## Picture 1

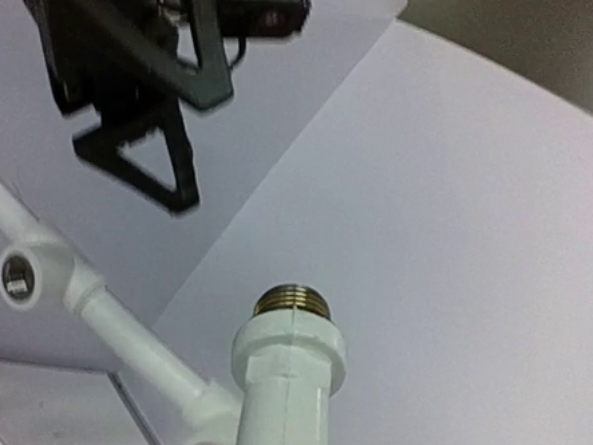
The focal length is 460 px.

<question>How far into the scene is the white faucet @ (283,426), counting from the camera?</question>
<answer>~3.2 inches</answer>
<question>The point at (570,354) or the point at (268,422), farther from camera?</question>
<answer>The point at (570,354)</answer>
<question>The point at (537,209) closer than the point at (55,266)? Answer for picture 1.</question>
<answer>No</answer>
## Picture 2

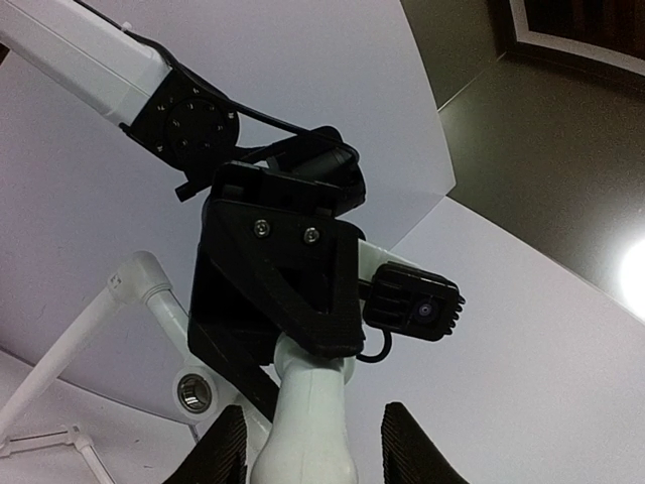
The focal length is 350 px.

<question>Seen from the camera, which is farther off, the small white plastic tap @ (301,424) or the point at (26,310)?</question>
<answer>The point at (26,310)</answer>
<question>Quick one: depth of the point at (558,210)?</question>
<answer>~29.8 inches</answer>
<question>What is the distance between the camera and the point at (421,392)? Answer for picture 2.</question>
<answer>~25.4 inches</answer>
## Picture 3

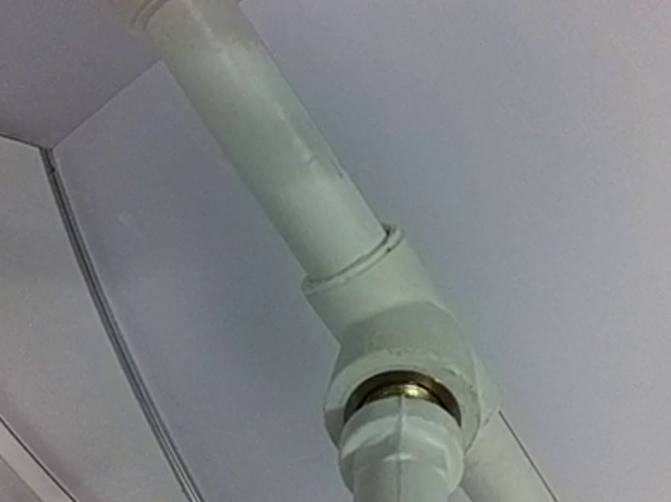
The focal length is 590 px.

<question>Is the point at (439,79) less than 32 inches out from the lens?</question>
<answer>Yes</answer>
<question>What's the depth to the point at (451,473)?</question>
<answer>~4.3 inches</answer>
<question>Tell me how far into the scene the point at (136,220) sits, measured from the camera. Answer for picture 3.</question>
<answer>~28.0 inches</answer>
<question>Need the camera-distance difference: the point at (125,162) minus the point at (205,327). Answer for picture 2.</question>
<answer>~12.3 inches</answer>
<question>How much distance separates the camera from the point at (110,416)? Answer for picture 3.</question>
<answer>~23.1 inches</answer>
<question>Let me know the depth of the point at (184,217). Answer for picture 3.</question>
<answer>~27.2 inches</answer>
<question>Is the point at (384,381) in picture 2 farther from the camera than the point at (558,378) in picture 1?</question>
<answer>Yes</answer>
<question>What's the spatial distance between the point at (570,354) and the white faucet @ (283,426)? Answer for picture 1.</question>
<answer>~24.1 inches</answer>
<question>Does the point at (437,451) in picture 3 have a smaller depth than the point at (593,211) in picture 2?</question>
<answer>Yes</answer>
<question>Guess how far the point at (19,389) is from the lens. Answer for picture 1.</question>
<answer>~24.1 inches</answer>
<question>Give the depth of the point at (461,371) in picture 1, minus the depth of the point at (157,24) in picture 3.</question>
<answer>18.5 inches</answer>
